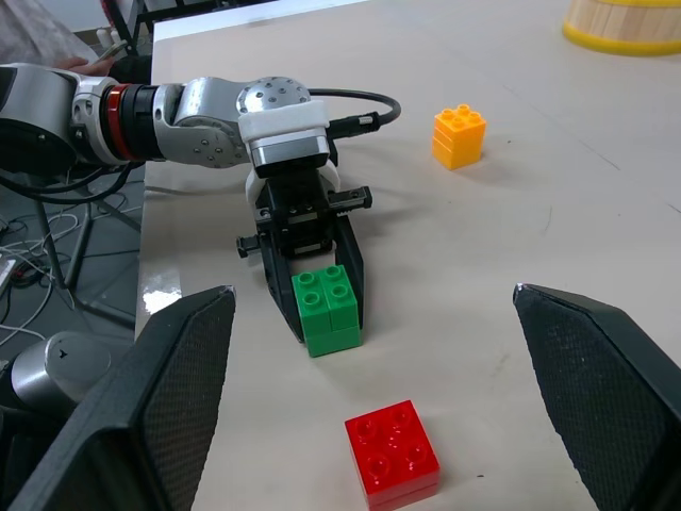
camera to the spot at pixel column 430, row 217 distance pls
Use cm. about 32.1 cm
Depth of the spot at pixel column 254, row 200 from the viewer (cm)? about 28.9 cm
Calculate the distance from the spot at pixel column 411, row 20 to the spot at pixel column 581, row 38. Use cm. about 23.9 cm
